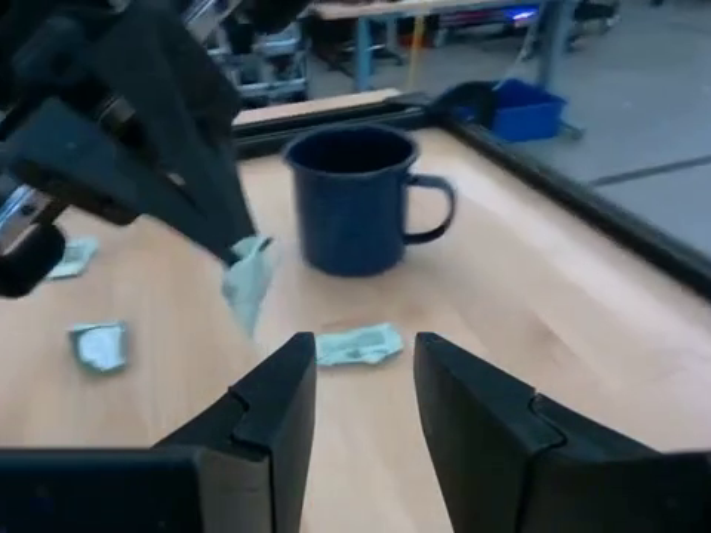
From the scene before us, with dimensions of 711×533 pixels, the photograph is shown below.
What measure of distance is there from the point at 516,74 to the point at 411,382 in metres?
3.368

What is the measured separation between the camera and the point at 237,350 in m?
0.308

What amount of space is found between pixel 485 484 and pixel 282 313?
0.275 meters

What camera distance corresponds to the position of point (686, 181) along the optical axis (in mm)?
2246

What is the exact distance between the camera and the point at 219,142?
0.549 ft

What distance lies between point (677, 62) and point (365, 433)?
453.8 cm

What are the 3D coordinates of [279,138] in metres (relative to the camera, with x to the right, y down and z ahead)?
(-0.092, -0.153, 0.567)

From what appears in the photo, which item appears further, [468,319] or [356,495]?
[468,319]

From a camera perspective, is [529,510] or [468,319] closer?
[529,510]

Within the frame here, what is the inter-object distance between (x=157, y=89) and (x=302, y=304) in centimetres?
22.2

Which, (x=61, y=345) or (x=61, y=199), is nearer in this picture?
(x=61, y=199)

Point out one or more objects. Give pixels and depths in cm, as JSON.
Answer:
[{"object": "sachet", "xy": [248, 282], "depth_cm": 13.2}]

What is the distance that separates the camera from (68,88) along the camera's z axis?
0.496 ft

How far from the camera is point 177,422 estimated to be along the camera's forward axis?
0.859 feet

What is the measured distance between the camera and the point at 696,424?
26.6 centimetres

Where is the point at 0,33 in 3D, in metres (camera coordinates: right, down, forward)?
(-0.112, -0.074, 0.142)

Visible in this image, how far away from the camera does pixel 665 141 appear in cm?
259.6

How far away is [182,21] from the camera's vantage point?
0.146m
